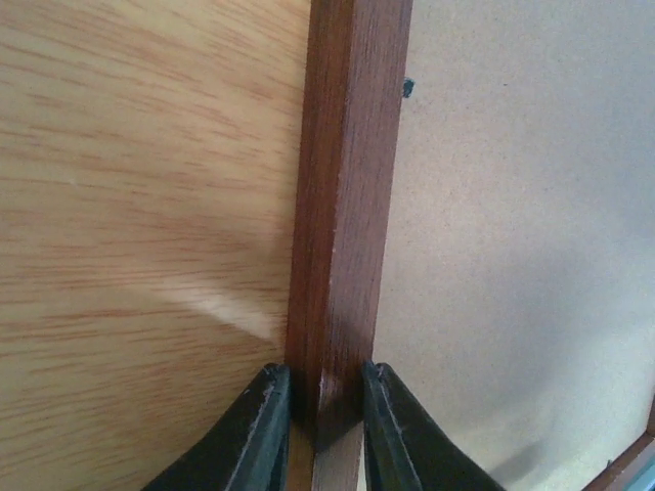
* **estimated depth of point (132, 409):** 78 mm
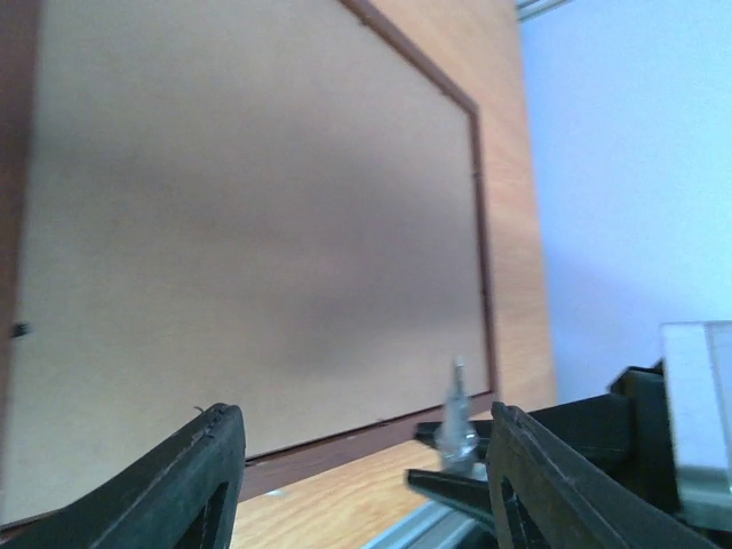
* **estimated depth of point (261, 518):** 233 mm
